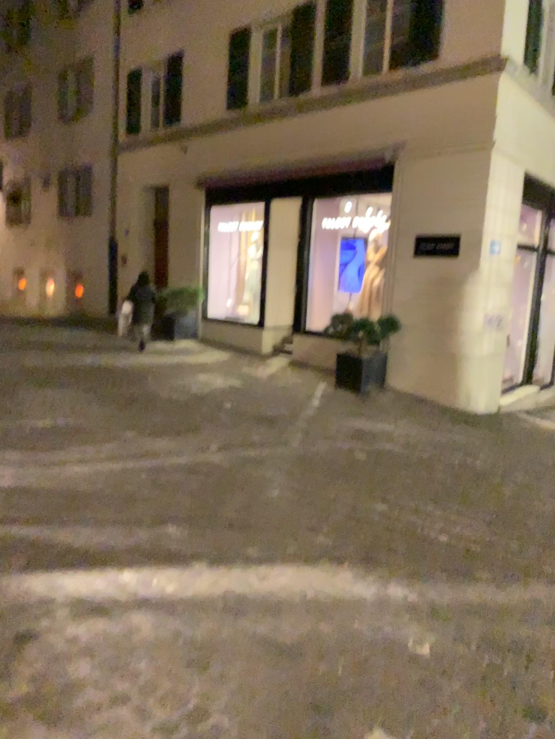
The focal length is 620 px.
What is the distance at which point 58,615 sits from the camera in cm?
247

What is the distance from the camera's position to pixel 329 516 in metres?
4.11

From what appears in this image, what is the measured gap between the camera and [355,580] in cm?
312

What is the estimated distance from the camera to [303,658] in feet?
7.63

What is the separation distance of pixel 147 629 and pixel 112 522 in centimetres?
119

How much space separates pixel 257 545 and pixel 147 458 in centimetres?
170

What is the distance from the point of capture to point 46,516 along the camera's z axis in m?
3.51

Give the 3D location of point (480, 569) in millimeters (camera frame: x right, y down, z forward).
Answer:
(1158, 1181, 3504)

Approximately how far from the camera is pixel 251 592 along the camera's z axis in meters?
2.85

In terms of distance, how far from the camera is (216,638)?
7.90 feet

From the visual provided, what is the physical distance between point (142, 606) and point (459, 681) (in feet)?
4.27

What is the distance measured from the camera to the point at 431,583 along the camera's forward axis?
3.20 meters

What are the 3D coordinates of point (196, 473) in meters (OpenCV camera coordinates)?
(-0.60, 0.85, 4.65)

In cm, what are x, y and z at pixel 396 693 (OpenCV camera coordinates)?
(43, 118, 219)

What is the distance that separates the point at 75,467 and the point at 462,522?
9.19 feet

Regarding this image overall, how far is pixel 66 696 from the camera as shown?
1.97 m
